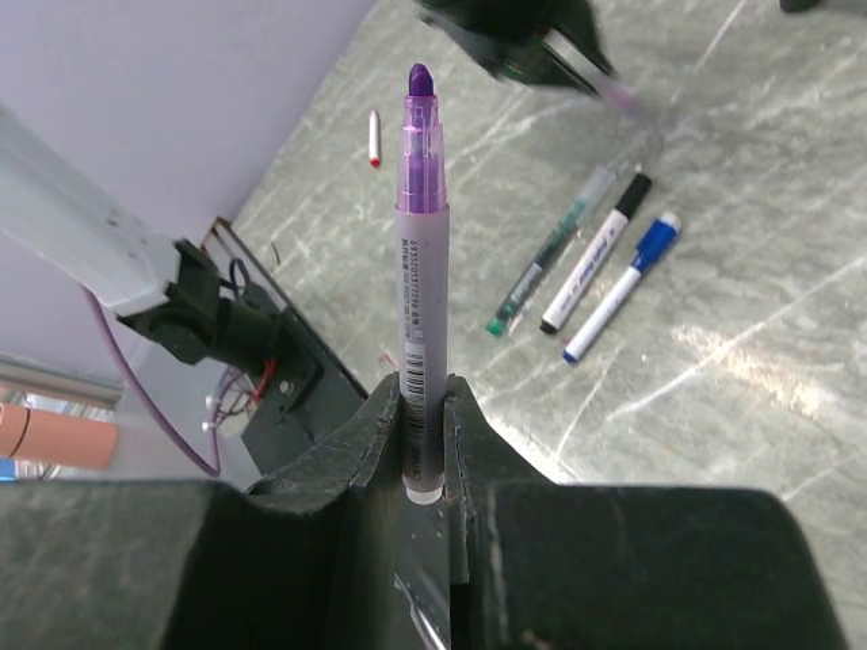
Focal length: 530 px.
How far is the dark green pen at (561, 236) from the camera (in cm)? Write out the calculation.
Physical size ~ 14.3 cm
Edge pixels: (492, 334), (609, 170)
Apparent size = sqrt((609 - 492)**2 + (334 - 170)**2) = 201 px
Depth = focal length * physical size / apparent size = 530 * 14.3 / 201 = 37.7 cm
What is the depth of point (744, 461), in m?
0.264
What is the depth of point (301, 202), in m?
0.637
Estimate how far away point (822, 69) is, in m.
0.309
